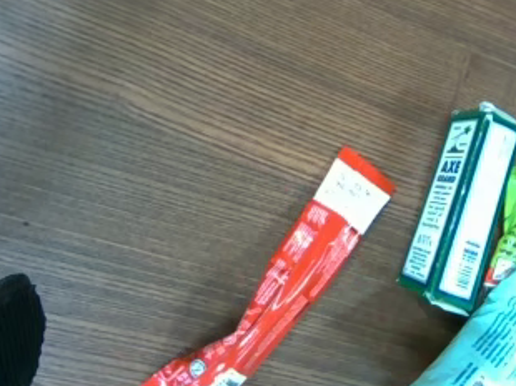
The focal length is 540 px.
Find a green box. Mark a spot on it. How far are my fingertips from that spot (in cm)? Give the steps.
Where the fingertips would meet: pixel (307, 304), depth ≈ 9.5 cm
Green box: pixel (450, 253), depth ≈ 24.9 cm
Ahead = object depth - fingertip depth = 24.9 - 9.5 = 15.4 cm
Right of the fingertips ≈ 6.4 cm
Down from the fingertips ≈ 3.1 cm
Straight-line distance = √(ahead² + right² + down²) = √(15.4² + 6.4² + 3.1²) = 17.0 cm
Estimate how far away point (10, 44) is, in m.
0.24
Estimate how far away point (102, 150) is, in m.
0.25
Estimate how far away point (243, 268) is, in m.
0.26
